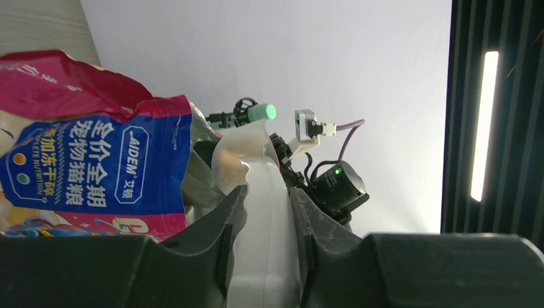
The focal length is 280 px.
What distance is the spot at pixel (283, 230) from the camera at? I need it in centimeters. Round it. It's about 11 centimeters away.
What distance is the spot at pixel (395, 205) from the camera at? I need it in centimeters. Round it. It's about 90 centimeters away.
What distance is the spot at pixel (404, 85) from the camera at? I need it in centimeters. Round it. It's about 79 centimeters away.
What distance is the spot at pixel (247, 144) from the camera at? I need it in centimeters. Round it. It's about 18 centimeters away.
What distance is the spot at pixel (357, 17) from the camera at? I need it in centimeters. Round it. It's about 74 centimeters away.
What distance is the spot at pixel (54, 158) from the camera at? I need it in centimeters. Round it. It's about 26 centimeters away.
